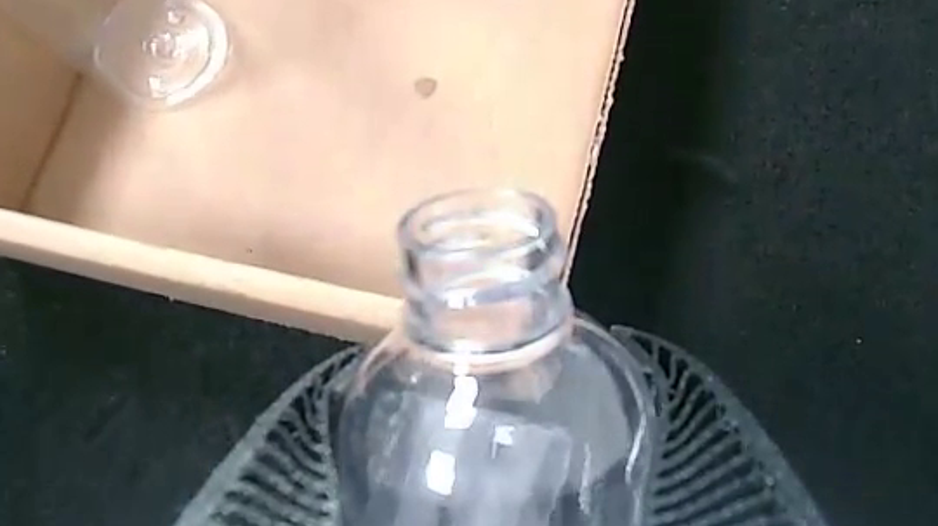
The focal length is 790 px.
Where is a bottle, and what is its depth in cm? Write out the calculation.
Location: (495, 438)
Edge pixels: (339, 435), (650, 435)
Size in the image = 650 - 339 = 311 px
True size ~ 4.2 cm
Distance from the camera = focal length * true size / size in the image = 790 * 4.2 / 311 = 10.7 cm
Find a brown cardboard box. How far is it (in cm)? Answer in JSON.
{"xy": [429, 19], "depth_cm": 23.0}
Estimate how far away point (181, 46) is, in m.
0.228
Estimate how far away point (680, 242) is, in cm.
21.2
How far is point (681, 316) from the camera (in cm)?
20.7
